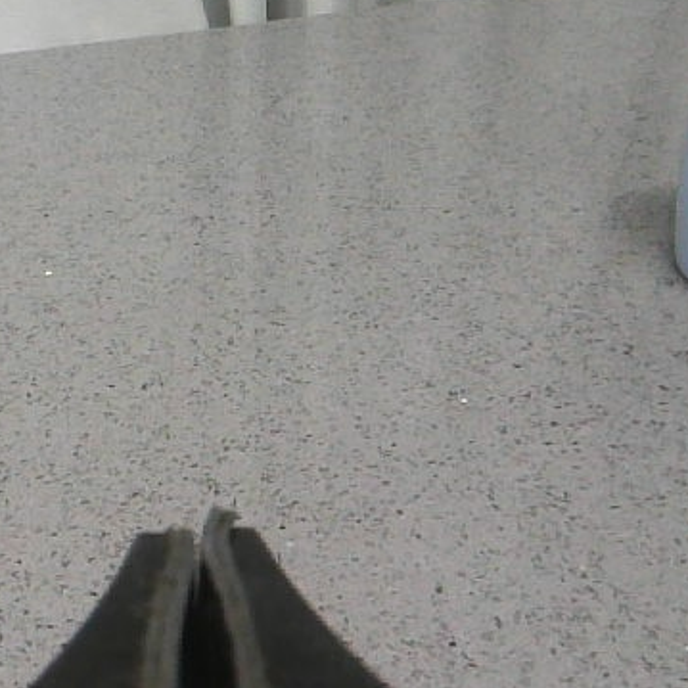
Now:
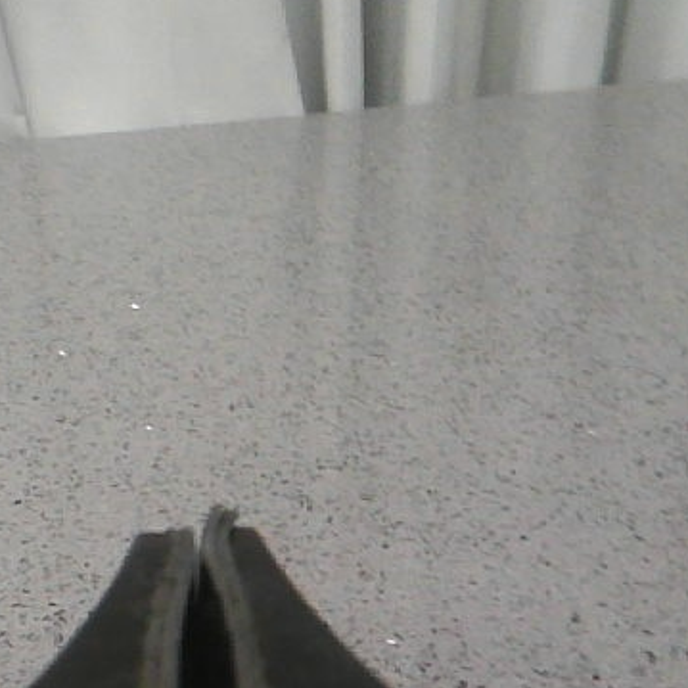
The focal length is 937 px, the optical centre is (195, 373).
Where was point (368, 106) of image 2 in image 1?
[271, 18]
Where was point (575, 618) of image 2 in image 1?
[439, 588]
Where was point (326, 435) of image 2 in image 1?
[231, 414]
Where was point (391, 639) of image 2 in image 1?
hidden
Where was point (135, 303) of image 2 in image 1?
[47, 269]
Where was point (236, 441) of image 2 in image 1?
[149, 424]
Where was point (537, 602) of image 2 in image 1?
[409, 576]
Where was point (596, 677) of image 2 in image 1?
[453, 644]
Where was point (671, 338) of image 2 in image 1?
[540, 294]
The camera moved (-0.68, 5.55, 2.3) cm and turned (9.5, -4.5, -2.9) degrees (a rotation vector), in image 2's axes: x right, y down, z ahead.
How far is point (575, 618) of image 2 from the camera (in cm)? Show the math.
In image 1: (439, 588)
Lens distortion: small
Without the rotation = (439, 588) rotated by (-9.5, 4.5, 2.9) degrees = (519, 783)
Parallax in y = 783 - 618 = 165 px
Pixels from centre = 783 - 373 = 410 px
Depth = (focal length * move down - pixels from centre * move ahead) / parallax = (937 * 5.55 - 410 * 2.3) / 165 = (5200.35 - 943) / 165 = 4257.35 / 165 = 25.8 cm
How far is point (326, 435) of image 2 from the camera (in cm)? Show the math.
In image 1: (231, 414)
Lens distortion: small
Without the rotation = (231, 414) rotated by (-9.5, 4.5, 2.9) degrees = (301, 577)
Parallax in y = 577 - 435 = 142 px
Pixels from centre = 577 - 373 = 204 px
Depth = (focal length * move down - pixels from centre * move ahead) / parallax = (937 * 5.55 - 204 * 2.3) / 142 = (5200.35 - 469.2) / 142 = 4731.15 / 142 = 33.3 cm
